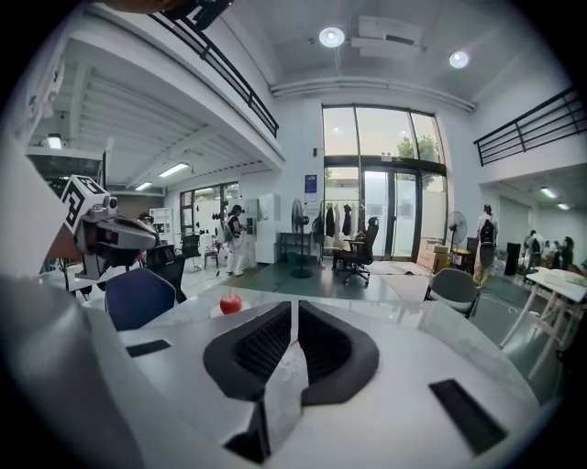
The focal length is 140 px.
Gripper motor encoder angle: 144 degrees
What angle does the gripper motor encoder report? The gripper motor encoder reports 144 degrees.
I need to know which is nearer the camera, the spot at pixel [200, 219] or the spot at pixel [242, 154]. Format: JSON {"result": "spot at pixel [242, 154]"}
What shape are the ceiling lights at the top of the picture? Round
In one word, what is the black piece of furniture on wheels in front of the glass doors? Chair
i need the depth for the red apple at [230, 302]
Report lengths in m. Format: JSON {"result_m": 0.43}
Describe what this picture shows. A wide fisheye view from a robot's gripper shows a bright, high-ceilinged workspace with a table, a red apple, chairs, fans, several people and tall glass doors.
